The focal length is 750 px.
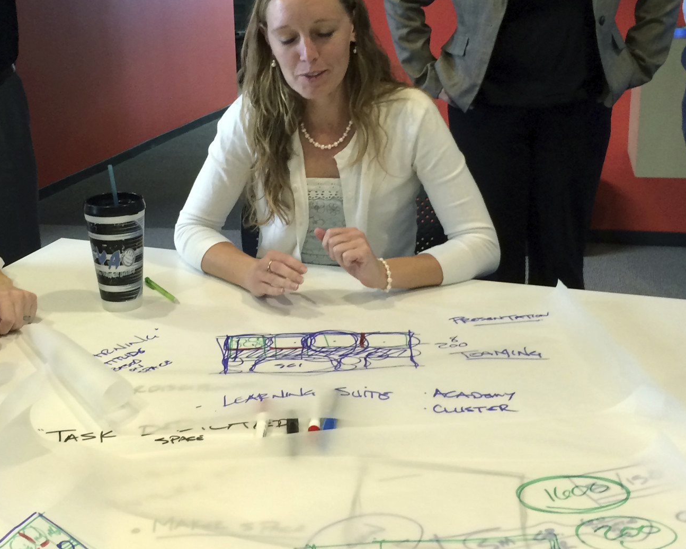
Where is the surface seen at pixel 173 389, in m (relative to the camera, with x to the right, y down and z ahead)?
(-0.20, 0.14, 0.89)

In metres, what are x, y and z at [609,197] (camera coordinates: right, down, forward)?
(1.17, -0.34, 3.30)

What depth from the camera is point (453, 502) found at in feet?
2.25

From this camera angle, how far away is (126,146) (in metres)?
5.05

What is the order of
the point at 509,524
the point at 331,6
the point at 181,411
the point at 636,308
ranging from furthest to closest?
the point at 331,6, the point at 636,308, the point at 181,411, the point at 509,524

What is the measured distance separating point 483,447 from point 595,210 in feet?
9.15

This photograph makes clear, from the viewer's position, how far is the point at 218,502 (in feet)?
2.25

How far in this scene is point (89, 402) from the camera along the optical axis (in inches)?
33.9

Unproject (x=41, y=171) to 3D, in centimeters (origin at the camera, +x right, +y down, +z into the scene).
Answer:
(-171, -58, 419)

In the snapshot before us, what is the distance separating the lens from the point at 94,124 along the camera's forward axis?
181 inches

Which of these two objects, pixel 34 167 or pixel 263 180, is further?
pixel 34 167

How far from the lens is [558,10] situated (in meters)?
1.73

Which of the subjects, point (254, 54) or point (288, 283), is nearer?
point (288, 283)

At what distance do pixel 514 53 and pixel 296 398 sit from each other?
123cm

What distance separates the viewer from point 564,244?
74.8 inches

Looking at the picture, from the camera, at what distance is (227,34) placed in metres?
6.57

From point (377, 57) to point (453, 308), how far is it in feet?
1.94

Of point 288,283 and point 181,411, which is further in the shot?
point 288,283

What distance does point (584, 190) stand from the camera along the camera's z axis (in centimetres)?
187

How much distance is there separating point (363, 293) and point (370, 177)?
312mm

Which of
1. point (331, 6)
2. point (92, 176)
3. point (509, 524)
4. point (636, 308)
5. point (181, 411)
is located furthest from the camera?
point (92, 176)

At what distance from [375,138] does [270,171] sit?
207 mm

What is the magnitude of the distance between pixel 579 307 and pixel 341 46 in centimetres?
63
